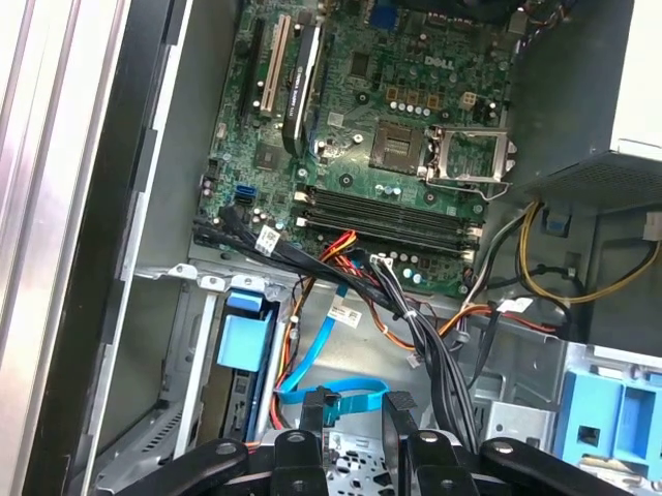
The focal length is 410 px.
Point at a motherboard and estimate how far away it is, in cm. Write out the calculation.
Pixel: (362, 114)
Edge pixels: (221, 104), (505, 169)
Apparent span = √((505 − 221)² + (169 − 104)²) = 291 px
True span ≈ 24.9 cm
Depth = focal length × true span ÷ apparent span = 410 × 24.9 ÷ 291 = 35.1 cm
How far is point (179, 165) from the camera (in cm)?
29.1
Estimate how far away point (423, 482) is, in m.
0.09
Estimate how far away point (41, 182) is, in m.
0.37
